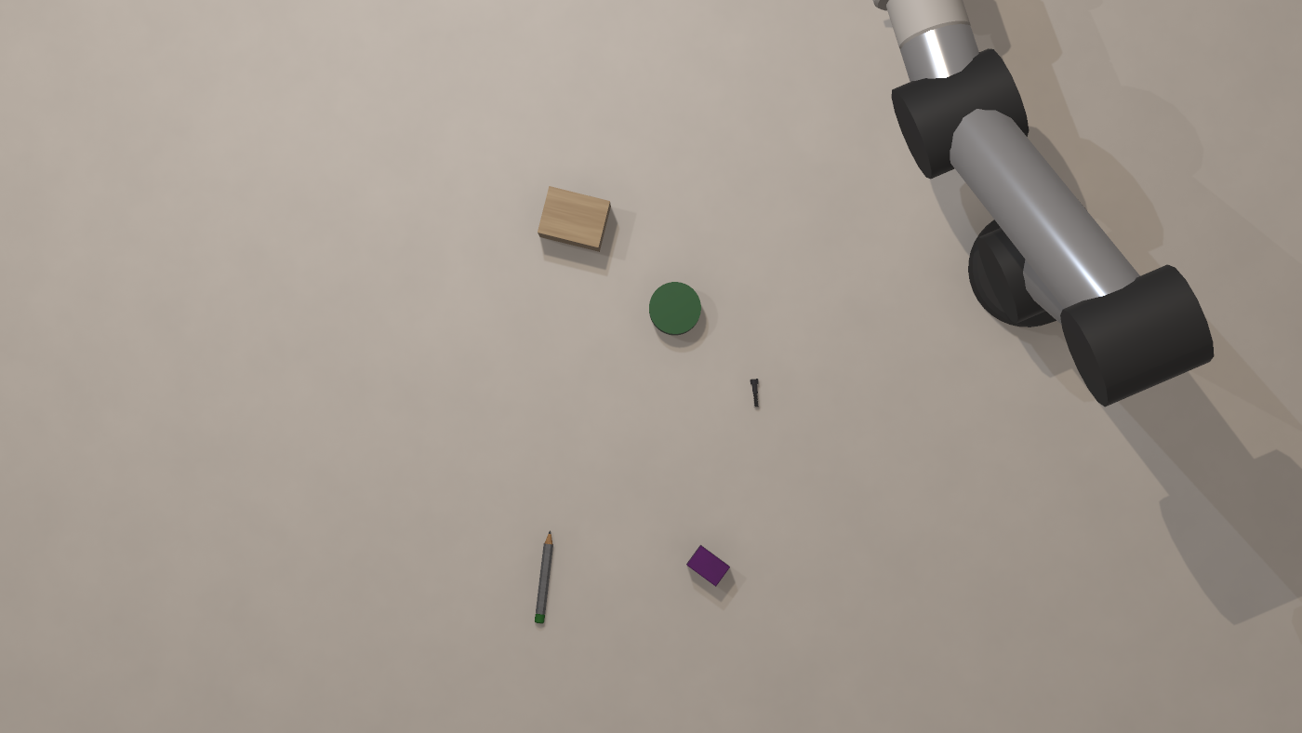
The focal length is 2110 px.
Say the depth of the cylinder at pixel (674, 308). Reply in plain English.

It's 6.4 ft away.

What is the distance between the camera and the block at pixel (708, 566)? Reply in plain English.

Around 6.4 ft.

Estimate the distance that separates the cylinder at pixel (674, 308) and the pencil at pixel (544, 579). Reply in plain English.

Best guess: 0.9 ft.

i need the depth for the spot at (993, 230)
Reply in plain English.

6.4 ft.

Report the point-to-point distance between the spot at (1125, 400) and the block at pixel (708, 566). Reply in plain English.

Just about 1.4 ft.

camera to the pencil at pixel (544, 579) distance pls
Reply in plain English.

The depth is 6.5 ft.

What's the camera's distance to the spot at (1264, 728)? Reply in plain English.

It's about 6.5 ft away.

